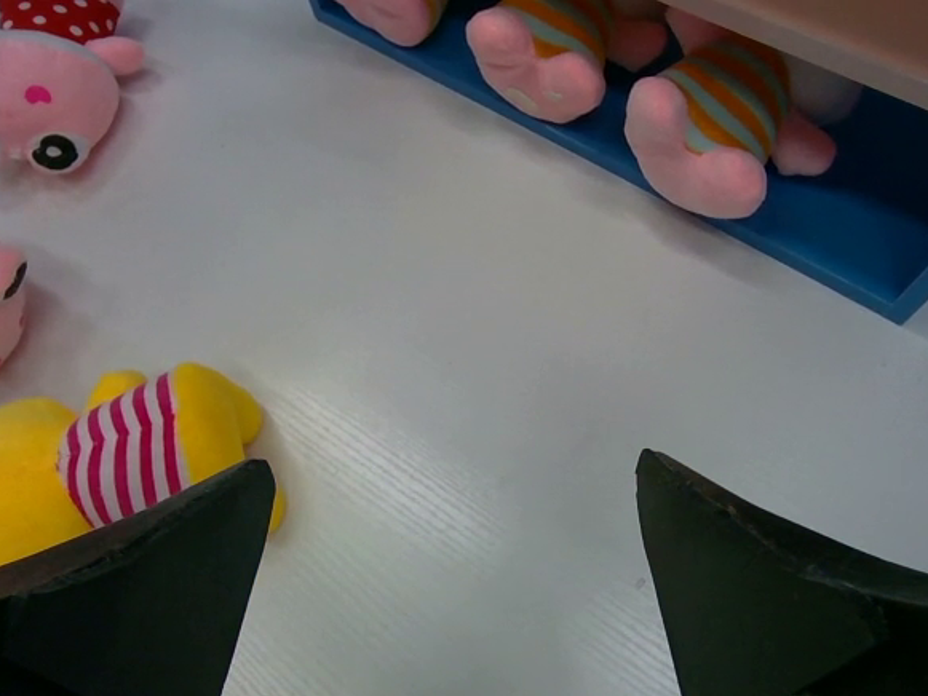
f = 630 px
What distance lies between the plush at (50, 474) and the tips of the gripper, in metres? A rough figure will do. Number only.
0.25
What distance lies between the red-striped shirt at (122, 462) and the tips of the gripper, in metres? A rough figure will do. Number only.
0.22
